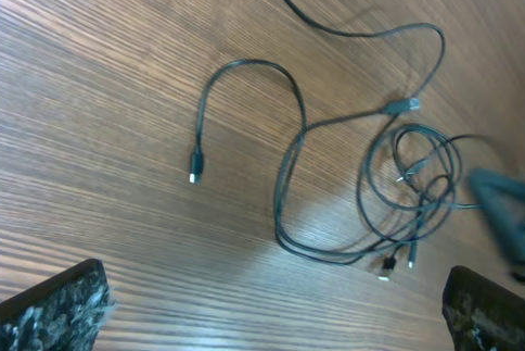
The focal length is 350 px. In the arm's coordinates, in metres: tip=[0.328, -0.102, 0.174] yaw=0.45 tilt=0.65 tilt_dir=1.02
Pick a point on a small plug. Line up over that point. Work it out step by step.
Small plug: pixel (196, 155)
Going straight down, the gripper lands at: (136, 174)
Error right in the image ~ 0.045 m
Error up in the image ~ 0.011 m
Image right, in the arm's axes = (cos(yaw), sin(yaw)) = (cos(0.45), sin(0.45)) = (0.900, 0.435)
Image up, in the arm's axes = (-sin(yaw), cos(yaw)) = (-0.435, 0.900)
Move = error right * image right + error up * image up = 0.045 * (0.900, 0.435) + 0.011 * (-0.435, 0.900) = (0.036, 0.029) m
Goal = tip + move = (0.328, -0.102) + (0.036, 0.029) = (0.364, -0.073) m
Length of the move = sqrt(0.036**2 + 0.029**2) = 0.046 m
Already lined up (within 0.02 m)? 0.046 >= 0.02, so no
